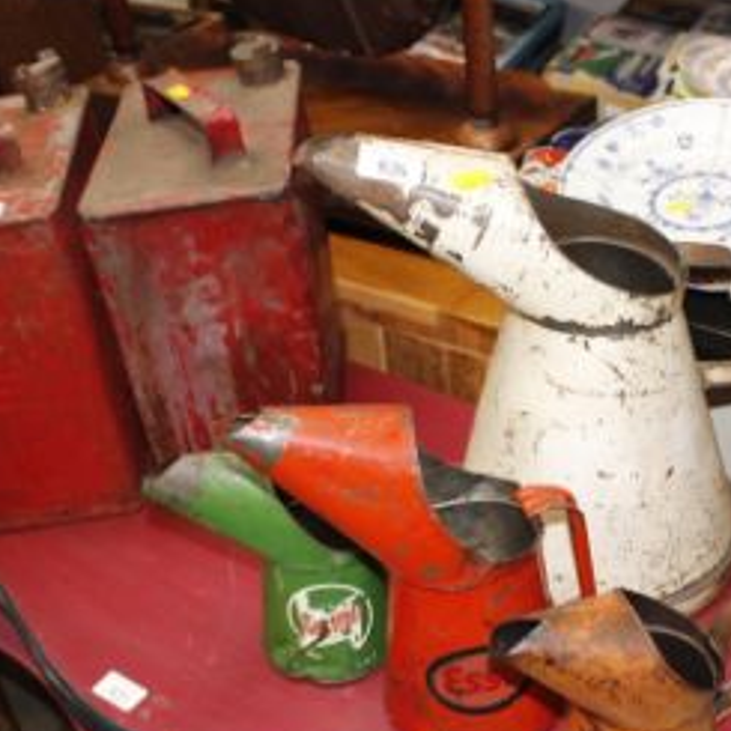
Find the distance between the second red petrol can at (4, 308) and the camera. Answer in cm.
approximately 125.6 centimeters
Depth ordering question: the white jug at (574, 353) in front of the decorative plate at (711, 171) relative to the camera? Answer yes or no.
yes
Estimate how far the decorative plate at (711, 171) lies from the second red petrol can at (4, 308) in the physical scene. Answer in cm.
approximately 55.8 centimeters
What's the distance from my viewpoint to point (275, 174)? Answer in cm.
approximately 123.6 centimeters
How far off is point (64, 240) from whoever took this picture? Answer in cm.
approximately 124.4 centimeters
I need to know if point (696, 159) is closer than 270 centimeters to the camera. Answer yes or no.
yes
